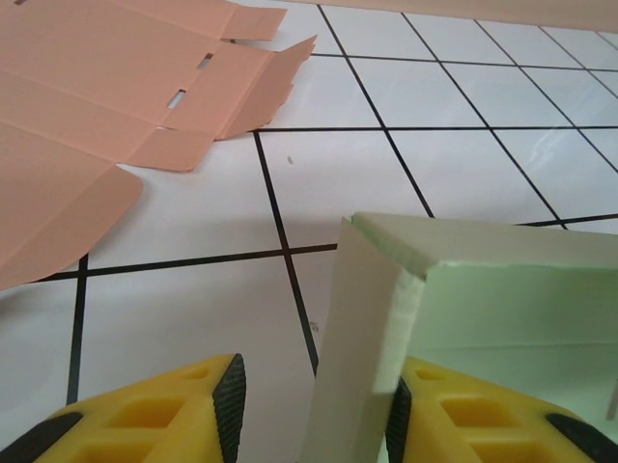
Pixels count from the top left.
**How much farther from the camera is the spot at pixel 605,160 than the spot at pixel 88,372? Use a full sentence.**
From the viewpoint, the spot at pixel 605,160 is farther than the spot at pixel 88,372 by approximately 17.1 centimetres.

**By how much does the camera's distance to the spot at pixel 348,159 exceed its distance to the spot at pixel 122,311? Use a full sentence.**
Seen from the camera, the spot at pixel 348,159 lies further off than the spot at pixel 122,311 by about 9.1 centimetres.

**So how far away from us is the spot at pixel 52,164 in this picture? Use a full sentence.**
The camera depth at the spot at pixel 52,164 is 21.0 centimetres.

**Give me the depth of the spot at pixel 200,121. Use a full sentence.**
The spot at pixel 200,121 sits 24.8 centimetres from the camera.

**At what distance from the camera does the spot at pixel 193,133 appear? Use a full sentence.**
The spot at pixel 193,133 is at a depth of 23.8 centimetres.

